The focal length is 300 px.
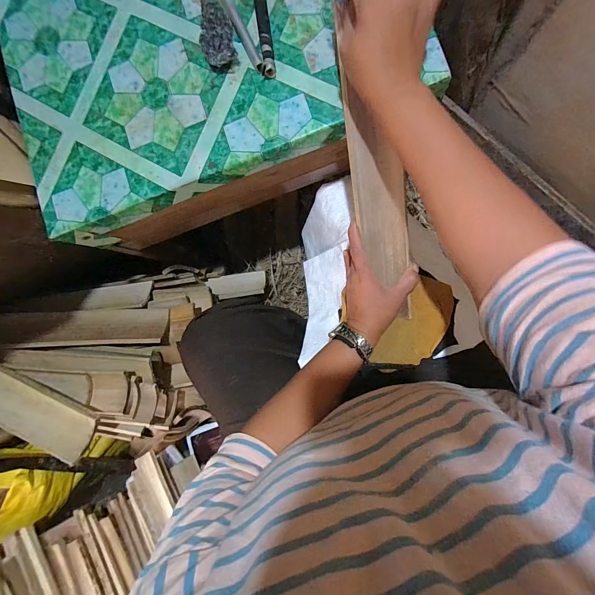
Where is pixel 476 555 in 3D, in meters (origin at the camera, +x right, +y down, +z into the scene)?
(0.089, 0.127, 0.149)

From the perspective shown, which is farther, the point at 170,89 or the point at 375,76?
the point at 170,89

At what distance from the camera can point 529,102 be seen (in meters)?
0.494

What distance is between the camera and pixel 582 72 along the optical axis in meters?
0.405

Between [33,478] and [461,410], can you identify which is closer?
[461,410]

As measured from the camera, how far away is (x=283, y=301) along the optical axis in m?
0.820

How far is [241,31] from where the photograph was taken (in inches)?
14.22

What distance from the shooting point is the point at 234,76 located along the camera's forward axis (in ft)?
1.221

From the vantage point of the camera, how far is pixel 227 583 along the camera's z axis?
0.197 meters

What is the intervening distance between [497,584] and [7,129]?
722 mm

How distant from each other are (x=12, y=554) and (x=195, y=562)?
85.8cm

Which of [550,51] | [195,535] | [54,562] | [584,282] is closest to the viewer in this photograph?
[584,282]

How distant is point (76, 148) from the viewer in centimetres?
41.0

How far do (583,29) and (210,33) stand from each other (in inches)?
19.91

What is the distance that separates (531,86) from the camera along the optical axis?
475 millimetres

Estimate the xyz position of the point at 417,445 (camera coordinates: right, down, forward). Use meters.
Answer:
(0.087, 0.105, 0.216)

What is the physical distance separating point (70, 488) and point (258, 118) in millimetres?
1007

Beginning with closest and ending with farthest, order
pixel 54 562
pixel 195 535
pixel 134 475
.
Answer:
1. pixel 195 535
2. pixel 134 475
3. pixel 54 562

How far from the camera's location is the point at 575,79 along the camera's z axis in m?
0.415

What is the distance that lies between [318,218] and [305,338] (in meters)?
0.219

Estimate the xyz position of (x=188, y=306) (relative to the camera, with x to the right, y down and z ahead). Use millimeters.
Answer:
(-212, 15, 610)

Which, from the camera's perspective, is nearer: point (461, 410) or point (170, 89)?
point (461, 410)

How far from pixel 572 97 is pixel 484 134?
0.127m
